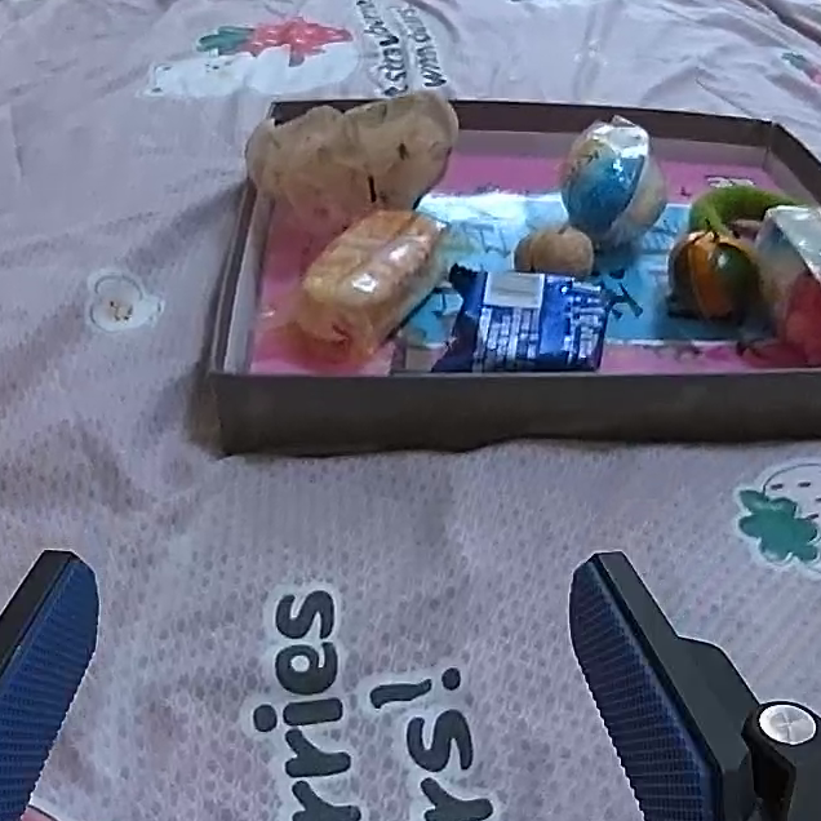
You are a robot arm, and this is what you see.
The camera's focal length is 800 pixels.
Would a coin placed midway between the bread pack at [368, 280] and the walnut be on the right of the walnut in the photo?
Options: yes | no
no
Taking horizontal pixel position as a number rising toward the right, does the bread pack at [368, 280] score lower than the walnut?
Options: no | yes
yes
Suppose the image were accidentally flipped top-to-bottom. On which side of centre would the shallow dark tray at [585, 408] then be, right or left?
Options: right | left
right
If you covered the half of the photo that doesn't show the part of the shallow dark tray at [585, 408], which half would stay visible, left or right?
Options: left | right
right
